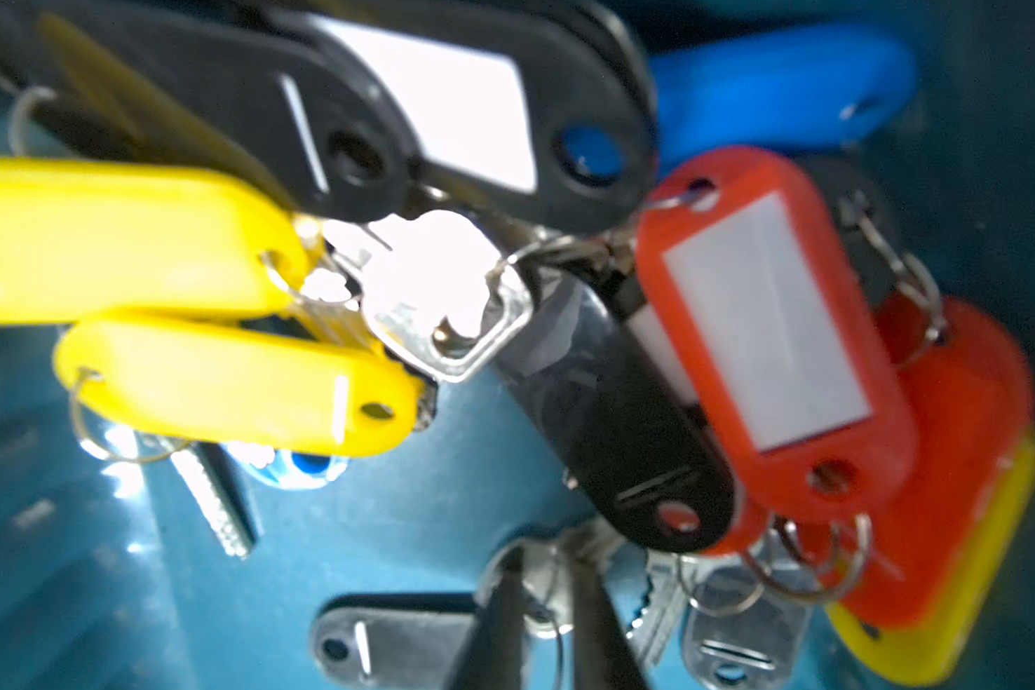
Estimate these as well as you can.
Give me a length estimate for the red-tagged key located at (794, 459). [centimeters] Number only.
4.7
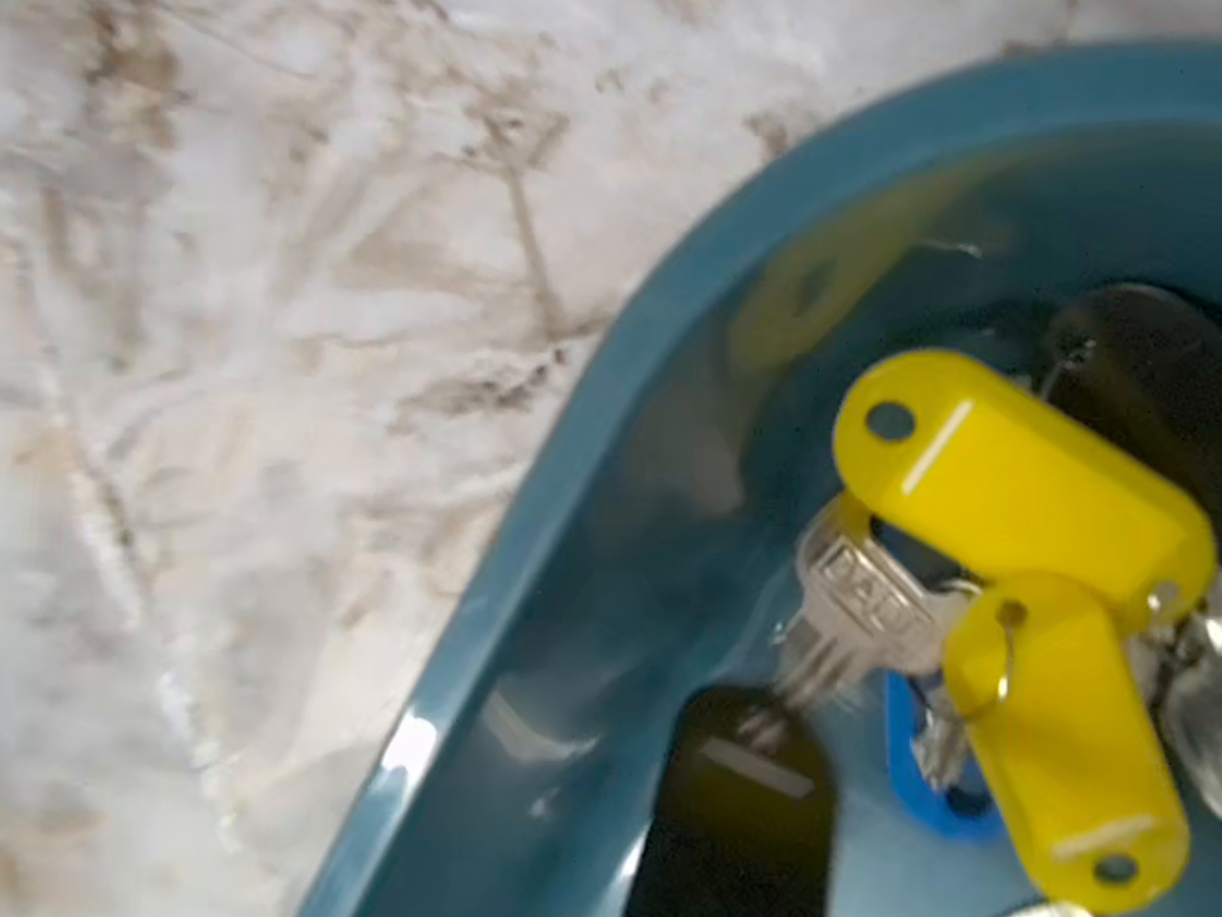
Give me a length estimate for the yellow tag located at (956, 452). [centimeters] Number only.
4.8
